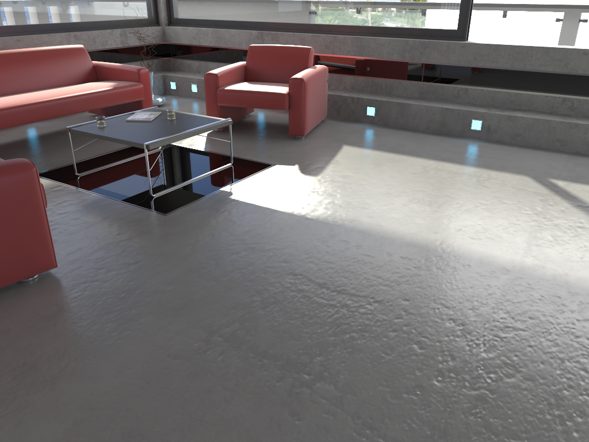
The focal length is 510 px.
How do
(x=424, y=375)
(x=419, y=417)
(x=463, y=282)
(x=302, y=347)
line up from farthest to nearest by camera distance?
(x=463, y=282) → (x=302, y=347) → (x=424, y=375) → (x=419, y=417)

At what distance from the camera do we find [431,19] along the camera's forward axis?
6.03 meters

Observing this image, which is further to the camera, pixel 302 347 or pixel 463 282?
pixel 463 282

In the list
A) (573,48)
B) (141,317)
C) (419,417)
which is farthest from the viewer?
(573,48)

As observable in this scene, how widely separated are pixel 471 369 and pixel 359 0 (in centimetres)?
542

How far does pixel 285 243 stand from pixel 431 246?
93 centimetres

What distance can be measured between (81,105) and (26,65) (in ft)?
3.03

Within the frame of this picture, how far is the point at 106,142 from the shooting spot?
17.9ft

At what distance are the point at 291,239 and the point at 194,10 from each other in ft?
19.1

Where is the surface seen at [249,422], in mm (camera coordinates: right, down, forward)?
(-170, 758, 1923)

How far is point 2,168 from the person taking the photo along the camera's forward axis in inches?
101

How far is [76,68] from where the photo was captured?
19.7ft

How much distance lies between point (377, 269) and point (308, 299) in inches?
20.5

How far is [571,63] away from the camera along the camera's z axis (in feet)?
17.2

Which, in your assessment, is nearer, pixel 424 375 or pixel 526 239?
pixel 424 375

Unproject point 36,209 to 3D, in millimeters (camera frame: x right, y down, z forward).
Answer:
(-1369, -60, 2708)

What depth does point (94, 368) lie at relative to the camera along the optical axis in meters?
2.19

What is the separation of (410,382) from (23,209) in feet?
6.88

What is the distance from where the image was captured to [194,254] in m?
3.14

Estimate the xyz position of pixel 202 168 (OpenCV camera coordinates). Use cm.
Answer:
(-84, -48, 466)

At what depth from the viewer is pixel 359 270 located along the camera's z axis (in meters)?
2.97

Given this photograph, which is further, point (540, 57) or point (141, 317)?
point (540, 57)

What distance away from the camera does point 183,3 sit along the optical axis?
7902 millimetres
